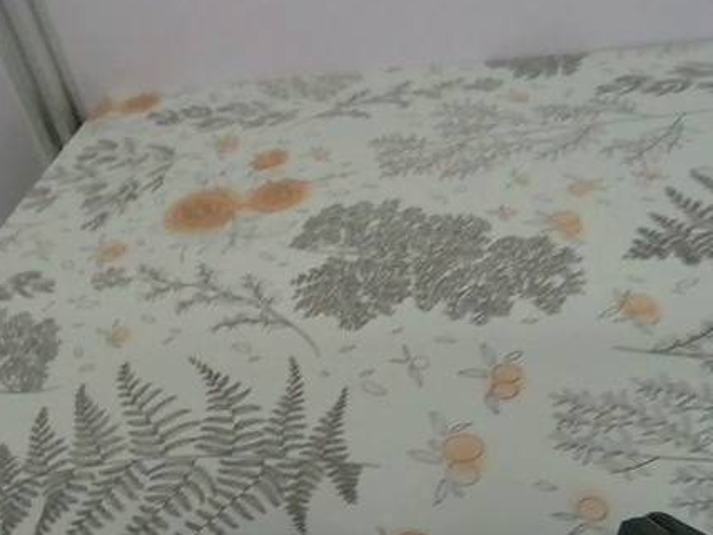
Next: pixel (378, 25) or pixel (688, 221), which is closer to the camera?
pixel (688, 221)
Next: pixel (354, 306) or pixel (257, 122), which is closer to the camera?
pixel (354, 306)
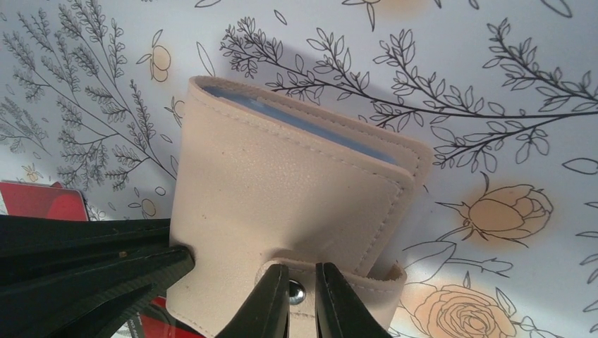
Next: pixel (154, 15) or pixel (502, 224), which is closer to the camera?
pixel (502, 224)
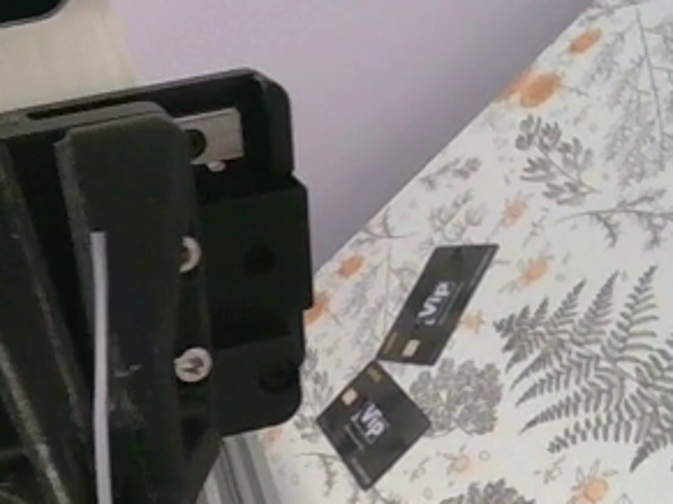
Next: pixel (77, 366) or pixel (549, 354), which is closer to the camera?
pixel (77, 366)
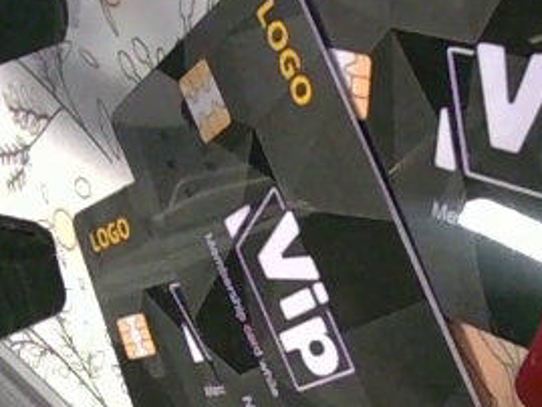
Next: pixel (303, 333) or pixel (440, 202), which is closer to the camera?
pixel (440, 202)
